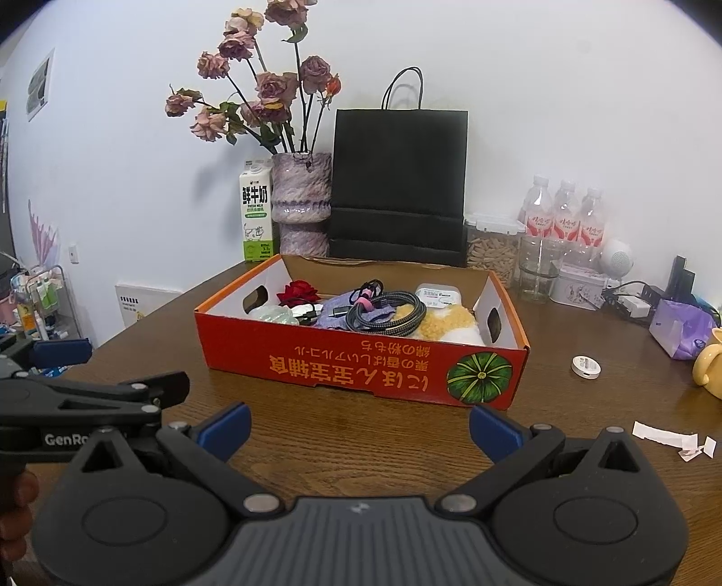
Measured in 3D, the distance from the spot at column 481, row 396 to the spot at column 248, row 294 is 301 millimetres.
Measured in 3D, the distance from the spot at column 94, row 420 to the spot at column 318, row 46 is 821 millimetres.
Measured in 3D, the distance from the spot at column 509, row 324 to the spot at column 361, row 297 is 172 millimetres.
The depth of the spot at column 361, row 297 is 396 millimetres.
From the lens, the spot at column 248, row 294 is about 412 millimetres away.
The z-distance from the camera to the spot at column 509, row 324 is 323 millimetres.
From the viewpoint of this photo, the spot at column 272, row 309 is 365 millimetres away.
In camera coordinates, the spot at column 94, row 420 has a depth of 88 millimetres.
